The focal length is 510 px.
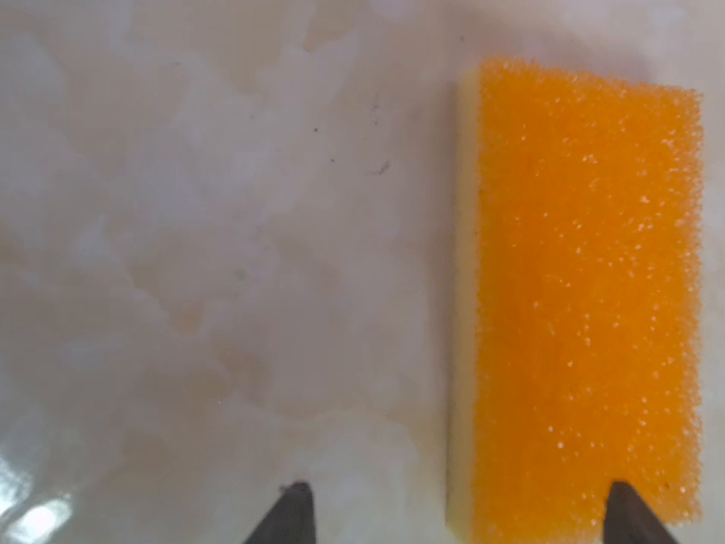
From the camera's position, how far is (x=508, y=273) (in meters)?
0.12

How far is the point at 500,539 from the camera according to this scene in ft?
0.41

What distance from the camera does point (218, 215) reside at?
124 mm

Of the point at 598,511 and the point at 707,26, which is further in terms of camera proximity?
the point at 707,26

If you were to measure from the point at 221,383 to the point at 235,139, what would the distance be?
0.05m

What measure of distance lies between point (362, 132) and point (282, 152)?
0.066ft

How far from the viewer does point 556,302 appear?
12.4cm

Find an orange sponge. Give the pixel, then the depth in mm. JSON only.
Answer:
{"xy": [582, 309], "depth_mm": 126}

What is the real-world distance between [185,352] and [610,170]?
0.11m

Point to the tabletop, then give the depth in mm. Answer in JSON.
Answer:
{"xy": [138, 157], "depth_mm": 120}

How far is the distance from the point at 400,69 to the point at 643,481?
0.12 metres

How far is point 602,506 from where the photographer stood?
0.432ft

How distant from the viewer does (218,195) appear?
0.12 metres

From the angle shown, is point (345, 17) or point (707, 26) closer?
point (345, 17)

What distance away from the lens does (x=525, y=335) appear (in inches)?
4.83

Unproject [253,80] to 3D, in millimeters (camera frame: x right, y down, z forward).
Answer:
(-25, -43, 124)

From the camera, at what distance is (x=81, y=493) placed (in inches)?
4.85

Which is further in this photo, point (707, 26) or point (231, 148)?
point (707, 26)

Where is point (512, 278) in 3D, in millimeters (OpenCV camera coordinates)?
(37, 1, 121)
